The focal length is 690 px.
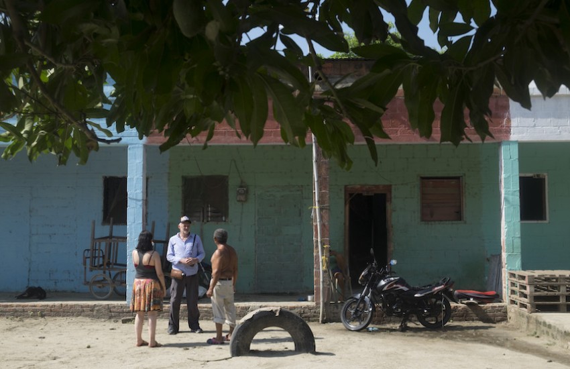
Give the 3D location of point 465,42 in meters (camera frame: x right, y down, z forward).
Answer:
(0.76, -0.60, 2.93)

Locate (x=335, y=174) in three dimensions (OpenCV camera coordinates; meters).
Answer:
(1.02, -0.21, 13.92)

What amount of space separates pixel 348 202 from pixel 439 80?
11.2 metres

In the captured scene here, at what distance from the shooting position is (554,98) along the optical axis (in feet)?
38.7

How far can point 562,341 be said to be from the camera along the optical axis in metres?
9.62

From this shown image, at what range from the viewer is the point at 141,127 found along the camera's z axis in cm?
349

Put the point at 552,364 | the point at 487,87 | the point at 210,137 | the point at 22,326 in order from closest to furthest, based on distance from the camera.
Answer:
1. the point at 487,87
2. the point at 210,137
3. the point at 552,364
4. the point at 22,326

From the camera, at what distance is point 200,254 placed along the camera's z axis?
412 inches

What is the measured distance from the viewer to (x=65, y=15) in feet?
7.97

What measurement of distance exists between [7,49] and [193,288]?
296 inches

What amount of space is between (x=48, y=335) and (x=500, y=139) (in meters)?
7.97

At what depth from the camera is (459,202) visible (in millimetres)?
13984

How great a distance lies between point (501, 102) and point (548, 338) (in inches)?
158

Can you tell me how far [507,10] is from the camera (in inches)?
101

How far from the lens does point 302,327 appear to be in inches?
338

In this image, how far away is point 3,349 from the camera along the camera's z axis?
9516 millimetres

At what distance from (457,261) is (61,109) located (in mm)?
11103

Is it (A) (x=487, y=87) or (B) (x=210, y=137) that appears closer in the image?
(A) (x=487, y=87)

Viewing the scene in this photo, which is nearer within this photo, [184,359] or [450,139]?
[450,139]

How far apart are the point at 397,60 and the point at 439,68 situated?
0.17 m

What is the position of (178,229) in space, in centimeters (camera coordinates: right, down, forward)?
(-217, 90, 1405)

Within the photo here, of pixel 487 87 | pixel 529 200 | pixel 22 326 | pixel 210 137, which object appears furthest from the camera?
pixel 529 200

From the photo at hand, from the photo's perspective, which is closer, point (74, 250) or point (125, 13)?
point (125, 13)
